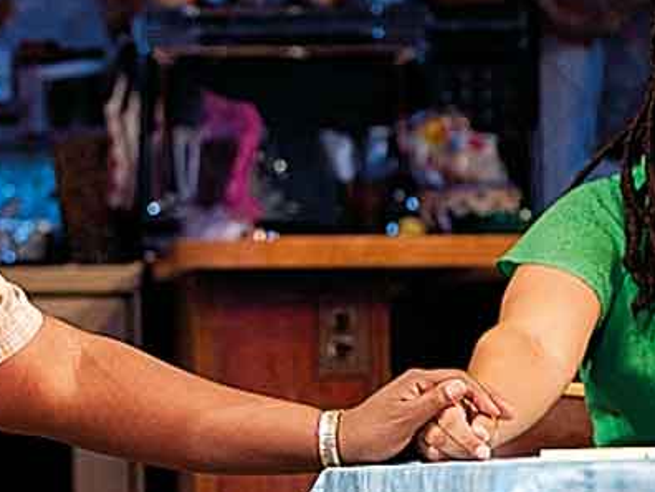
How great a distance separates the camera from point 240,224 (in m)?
9.38

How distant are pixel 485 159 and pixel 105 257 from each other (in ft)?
2.88

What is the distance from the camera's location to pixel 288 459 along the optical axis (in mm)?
4372

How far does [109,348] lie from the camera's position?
4612 millimetres

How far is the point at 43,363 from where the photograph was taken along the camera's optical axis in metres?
4.54

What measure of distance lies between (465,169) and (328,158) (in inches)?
14.5

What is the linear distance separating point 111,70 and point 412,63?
0.83 meters

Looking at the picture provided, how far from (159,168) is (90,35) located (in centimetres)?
69

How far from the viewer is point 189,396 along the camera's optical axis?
452 cm

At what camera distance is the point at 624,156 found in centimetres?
497

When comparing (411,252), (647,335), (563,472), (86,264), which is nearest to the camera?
(563,472)

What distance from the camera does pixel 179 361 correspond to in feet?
27.9

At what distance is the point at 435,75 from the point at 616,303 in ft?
16.5

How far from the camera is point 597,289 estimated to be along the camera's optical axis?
15.6ft

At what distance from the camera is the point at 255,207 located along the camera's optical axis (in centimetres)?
949

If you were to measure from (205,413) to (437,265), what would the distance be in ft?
10.6

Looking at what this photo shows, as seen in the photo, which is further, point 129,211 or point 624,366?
point 129,211

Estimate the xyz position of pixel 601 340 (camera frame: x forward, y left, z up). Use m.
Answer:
(4.84, -0.31, -0.11)

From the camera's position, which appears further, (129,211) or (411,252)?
(129,211)

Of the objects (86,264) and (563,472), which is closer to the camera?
(563,472)

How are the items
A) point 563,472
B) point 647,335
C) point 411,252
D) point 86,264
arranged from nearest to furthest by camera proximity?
point 563,472
point 647,335
point 411,252
point 86,264

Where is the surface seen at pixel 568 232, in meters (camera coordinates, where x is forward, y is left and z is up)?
(4.85, -0.27, 0.02)

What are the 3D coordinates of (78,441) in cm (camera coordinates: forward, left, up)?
(458, 27, -21)
